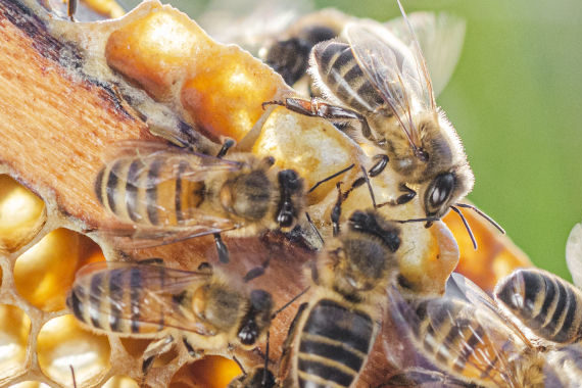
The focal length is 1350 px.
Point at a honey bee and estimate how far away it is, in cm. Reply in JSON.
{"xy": [199, 196], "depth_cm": 8.3}
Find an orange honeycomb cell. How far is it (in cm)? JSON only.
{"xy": [230, 93], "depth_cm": 8.3}
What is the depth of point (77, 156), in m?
0.082
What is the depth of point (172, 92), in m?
0.083
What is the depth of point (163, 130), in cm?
8.1
